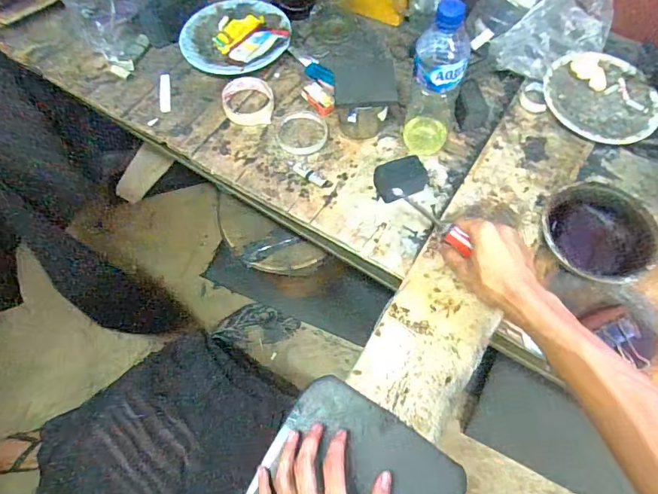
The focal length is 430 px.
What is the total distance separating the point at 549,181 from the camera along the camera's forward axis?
2.006ft

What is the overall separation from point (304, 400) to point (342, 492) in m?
0.117

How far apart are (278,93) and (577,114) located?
0.475 m

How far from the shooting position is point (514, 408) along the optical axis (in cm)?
127.6

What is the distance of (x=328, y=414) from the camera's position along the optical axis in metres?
0.481

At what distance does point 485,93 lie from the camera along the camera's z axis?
28.44 inches

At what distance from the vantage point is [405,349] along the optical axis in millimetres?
522

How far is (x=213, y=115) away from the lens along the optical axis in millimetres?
715

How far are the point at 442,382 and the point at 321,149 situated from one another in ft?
1.270

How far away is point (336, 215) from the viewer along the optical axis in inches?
24.56

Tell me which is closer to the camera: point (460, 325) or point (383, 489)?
point (383, 489)

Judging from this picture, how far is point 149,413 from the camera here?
2.327 feet

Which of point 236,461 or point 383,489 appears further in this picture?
point 236,461

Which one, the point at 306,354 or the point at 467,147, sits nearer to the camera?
the point at 467,147

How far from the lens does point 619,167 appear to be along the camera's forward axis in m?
0.643

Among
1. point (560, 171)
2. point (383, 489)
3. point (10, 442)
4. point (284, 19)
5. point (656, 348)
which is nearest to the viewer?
point (383, 489)

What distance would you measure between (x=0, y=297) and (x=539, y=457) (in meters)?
1.696

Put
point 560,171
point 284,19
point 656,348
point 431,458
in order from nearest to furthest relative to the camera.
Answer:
1. point 431,458
2. point 656,348
3. point 560,171
4. point 284,19

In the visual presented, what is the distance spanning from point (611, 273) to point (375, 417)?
0.349 m

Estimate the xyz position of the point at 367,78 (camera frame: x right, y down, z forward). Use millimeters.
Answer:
(70, -308, 783)

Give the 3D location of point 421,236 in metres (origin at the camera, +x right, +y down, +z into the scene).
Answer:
(0.132, -0.015, 0.605)

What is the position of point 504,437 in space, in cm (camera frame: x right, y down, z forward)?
(52.1, 56.5, 126.6)

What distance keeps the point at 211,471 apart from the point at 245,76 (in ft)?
2.188
